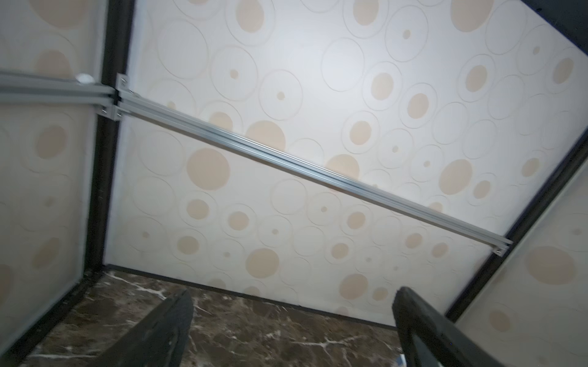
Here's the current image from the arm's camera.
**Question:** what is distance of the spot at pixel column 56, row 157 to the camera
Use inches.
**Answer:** ~14.4 inches

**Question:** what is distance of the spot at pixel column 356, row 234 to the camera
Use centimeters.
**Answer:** ~64.8 centimeters

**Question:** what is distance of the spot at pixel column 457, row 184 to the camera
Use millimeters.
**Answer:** ~622 millimeters

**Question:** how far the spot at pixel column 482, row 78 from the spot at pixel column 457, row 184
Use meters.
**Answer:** ~0.273 meters

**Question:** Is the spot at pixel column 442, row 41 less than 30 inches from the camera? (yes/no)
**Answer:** Yes

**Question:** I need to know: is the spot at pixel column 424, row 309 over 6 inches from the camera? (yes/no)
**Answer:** No

